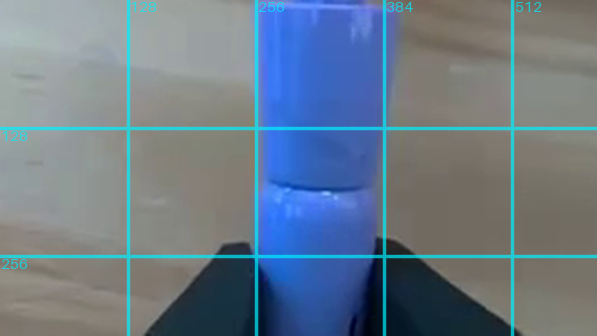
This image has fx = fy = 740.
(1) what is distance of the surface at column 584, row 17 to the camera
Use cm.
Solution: That's 12.4 centimetres.
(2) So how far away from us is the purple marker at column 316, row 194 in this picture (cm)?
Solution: 9.2 centimetres, roughly.
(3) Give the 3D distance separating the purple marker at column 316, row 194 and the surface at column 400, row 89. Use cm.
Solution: Straight line: 4.3 centimetres.
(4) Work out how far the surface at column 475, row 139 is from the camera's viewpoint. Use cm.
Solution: The depth is 13.0 centimetres.
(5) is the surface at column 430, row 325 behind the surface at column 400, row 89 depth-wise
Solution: nope
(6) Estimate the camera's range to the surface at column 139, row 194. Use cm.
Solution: Close to 13.7 centimetres.
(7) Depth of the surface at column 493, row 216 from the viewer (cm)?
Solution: 13.2 centimetres.
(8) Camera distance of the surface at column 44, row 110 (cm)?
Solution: Close to 13.6 centimetres.
